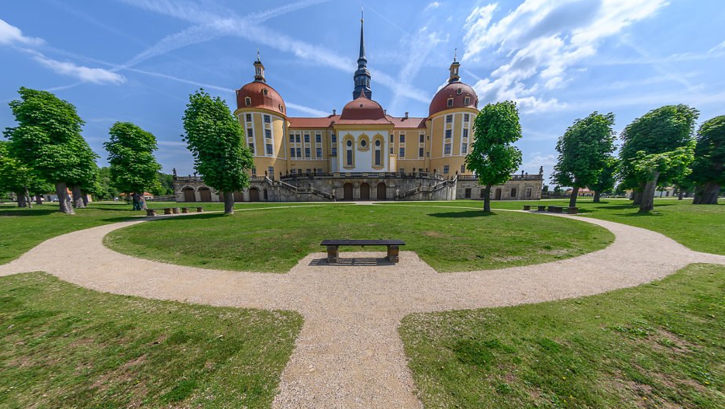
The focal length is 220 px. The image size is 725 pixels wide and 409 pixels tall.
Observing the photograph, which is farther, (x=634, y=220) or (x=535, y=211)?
(x=535, y=211)

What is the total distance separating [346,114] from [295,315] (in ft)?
136

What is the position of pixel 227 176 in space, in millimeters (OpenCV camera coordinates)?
(-11500, -2347, 19310)

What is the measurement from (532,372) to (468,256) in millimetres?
5464

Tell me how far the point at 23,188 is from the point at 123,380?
47677 millimetres

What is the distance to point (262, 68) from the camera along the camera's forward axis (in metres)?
44.2

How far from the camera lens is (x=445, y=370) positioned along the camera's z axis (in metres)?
3.29

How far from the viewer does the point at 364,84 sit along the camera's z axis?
57283mm

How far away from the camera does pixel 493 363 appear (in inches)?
134

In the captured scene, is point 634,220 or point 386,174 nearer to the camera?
point 634,220

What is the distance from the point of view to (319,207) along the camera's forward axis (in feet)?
83.3

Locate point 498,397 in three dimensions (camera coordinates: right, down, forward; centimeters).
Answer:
(175, 248, 281)

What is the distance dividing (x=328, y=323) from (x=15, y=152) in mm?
33273

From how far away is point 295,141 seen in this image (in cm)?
4552

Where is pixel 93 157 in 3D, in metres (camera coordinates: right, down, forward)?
(-29.12, -5.08, 24.62)

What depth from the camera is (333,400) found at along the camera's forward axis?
2824 millimetres

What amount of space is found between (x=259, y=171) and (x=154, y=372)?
3909cm

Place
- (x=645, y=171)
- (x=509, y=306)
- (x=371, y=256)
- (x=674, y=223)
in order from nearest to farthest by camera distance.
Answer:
1. (x=509, y=306)
2. (x=371, y=256)
3. (x=674, y=223)
4. (x=645, y=171)

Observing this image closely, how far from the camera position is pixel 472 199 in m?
37.6

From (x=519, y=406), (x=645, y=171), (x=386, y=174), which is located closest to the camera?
(x=519, y=406)

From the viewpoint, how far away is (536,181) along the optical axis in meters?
38.4

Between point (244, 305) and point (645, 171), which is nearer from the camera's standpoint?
point (244, 305)

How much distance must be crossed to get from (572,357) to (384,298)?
3.45 m
